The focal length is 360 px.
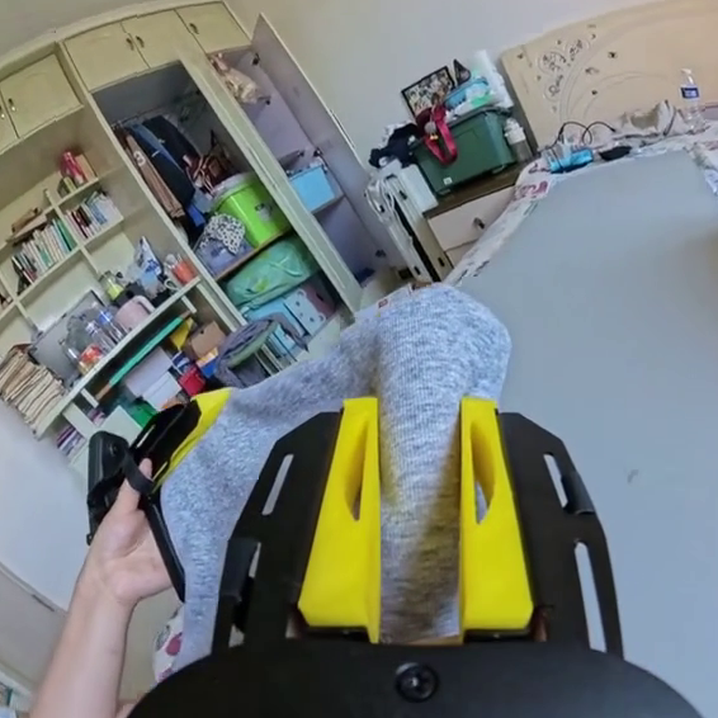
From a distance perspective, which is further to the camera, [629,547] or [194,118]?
[194,118]

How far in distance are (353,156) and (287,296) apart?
1535 millimetres

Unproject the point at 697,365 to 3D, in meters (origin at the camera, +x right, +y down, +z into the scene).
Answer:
(0.383, -0.006, 0.291)

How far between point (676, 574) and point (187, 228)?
3.630m

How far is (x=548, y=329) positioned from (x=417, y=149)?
2.623m

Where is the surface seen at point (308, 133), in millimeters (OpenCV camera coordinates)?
(-617, -2412, 3516)

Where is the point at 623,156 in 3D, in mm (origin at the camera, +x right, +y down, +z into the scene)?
(1295, -1118, 1378)

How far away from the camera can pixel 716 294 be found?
331 mm

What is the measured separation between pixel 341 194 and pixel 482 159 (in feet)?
6.031

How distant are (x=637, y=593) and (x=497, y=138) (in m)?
2.838

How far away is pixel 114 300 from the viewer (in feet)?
9.393

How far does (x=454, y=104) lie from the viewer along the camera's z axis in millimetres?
2298

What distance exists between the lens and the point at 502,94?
7.073 feet

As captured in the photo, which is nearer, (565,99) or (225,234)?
(565,99)

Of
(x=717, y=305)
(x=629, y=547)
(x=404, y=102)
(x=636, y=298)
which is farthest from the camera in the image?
(x=404, y=102)

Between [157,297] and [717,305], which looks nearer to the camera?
[717,305]

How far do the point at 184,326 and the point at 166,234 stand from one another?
32.60 inches

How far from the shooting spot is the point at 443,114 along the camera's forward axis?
90.87 inches

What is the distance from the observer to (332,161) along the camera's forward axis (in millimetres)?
3577

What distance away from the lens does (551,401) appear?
402 millimetres

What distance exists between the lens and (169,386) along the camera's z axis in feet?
10.145

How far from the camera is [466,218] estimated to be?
239.4 centimetres

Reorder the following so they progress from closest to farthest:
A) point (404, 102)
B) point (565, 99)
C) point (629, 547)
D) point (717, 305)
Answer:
point (629, 547)
point (717, 305)
point (565, 99)
point (404, 102)
